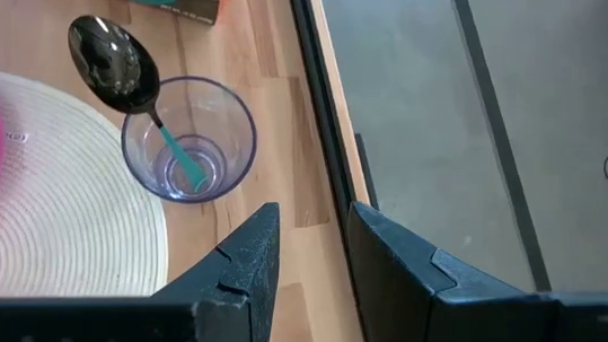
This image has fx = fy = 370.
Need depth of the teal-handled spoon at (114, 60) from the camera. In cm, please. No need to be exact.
Approximately 21 cm.

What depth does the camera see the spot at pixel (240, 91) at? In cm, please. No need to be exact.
Estimated at 41 cm.

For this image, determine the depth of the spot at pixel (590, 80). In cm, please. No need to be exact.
The camera is 180 cm from the spot at pixel (590, 80).

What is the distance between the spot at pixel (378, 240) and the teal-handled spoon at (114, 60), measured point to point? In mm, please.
Close to 194 mm.

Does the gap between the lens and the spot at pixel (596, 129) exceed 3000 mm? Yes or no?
no

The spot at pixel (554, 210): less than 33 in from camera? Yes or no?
no

